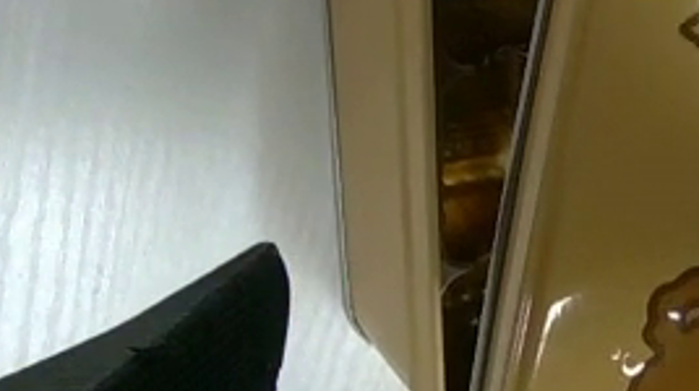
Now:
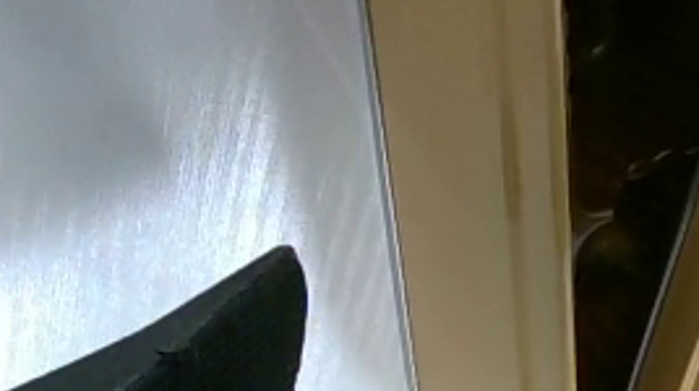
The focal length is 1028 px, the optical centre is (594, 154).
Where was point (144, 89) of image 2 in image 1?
[252, 11]
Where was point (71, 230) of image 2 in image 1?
[196, 105]
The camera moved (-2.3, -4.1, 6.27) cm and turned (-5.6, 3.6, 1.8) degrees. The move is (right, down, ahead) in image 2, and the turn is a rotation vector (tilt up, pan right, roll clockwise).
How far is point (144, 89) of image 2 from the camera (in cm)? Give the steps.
Match in image 1: (252, 11)
Lens distortion: small
Without the rotation = (252, 11) rotated by (5.6, -3.6, -1.8) degrees = (165, -85)
Disparity in y = -85 - 89 = -174 px
Pixels from centre = -85 - 154 = -239 px
Depth = (focal length * move down - pixels from centre * move ahead) / disparity = (1028 * (-4.1) - (-239) * 6.27) / (-174) = (-4214.8 - (-1498.53)) / (-174) = -2716.27 / (-174) = 15.6 cm
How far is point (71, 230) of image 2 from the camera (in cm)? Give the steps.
Match in image 1: (196, 105)
Lens distortion: small
Without the rotation = (196, 105) rotated by (5.6, -3.6, -1.8) degrees = (113, 15)
Disparity in y = 15 - 230 = -215 px
Pixels from centre = 15 - 154 = -139 px
Depth = (focal length * move down - pixels from centre * move ahead) / disparity = (1028 * (-4.1) - (-139) * 6.27) / (-215) = (-4214.8 - (-871.53)) / (-215) = -3343.27 / (-215) = 15.6 cm
